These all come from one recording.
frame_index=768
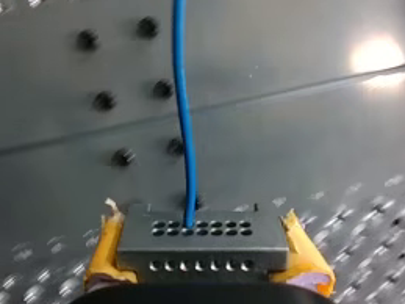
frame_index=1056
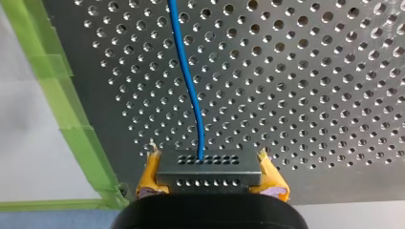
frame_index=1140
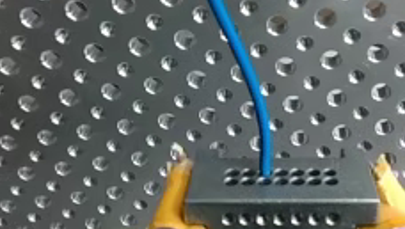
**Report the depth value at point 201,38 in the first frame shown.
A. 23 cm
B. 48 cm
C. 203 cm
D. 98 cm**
A

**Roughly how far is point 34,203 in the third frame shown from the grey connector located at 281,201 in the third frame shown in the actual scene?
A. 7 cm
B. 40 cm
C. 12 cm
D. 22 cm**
D

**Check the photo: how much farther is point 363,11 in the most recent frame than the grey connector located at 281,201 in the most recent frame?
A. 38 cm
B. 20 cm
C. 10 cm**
C

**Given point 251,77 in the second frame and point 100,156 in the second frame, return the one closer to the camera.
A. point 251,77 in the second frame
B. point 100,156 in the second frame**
A

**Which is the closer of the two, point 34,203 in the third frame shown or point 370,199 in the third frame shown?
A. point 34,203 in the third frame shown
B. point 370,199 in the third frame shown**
B

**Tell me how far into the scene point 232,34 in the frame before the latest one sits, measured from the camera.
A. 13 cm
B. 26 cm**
B

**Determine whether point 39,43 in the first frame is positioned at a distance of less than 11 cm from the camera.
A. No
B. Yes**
A

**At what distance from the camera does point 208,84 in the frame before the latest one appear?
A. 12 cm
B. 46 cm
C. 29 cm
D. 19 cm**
C

